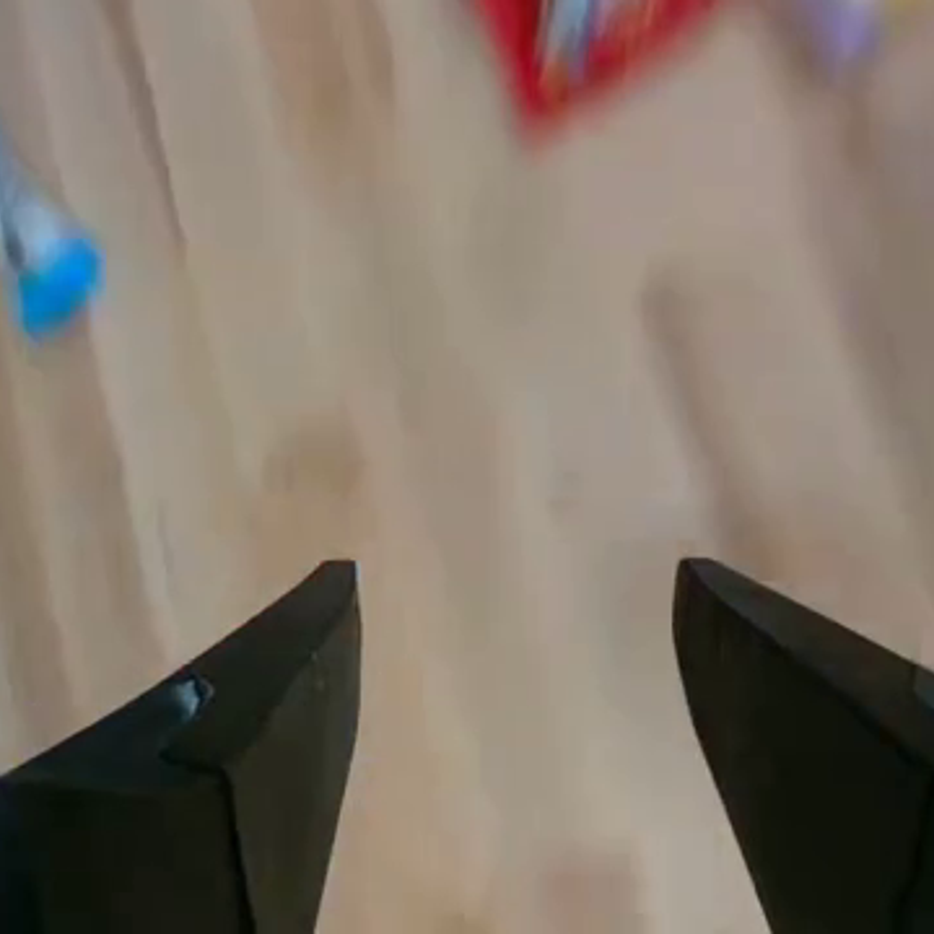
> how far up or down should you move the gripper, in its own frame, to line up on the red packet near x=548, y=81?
7.2 centimeters up
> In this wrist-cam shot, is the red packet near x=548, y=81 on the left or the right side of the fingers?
Right
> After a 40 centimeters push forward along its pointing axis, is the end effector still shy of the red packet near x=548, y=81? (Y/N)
N
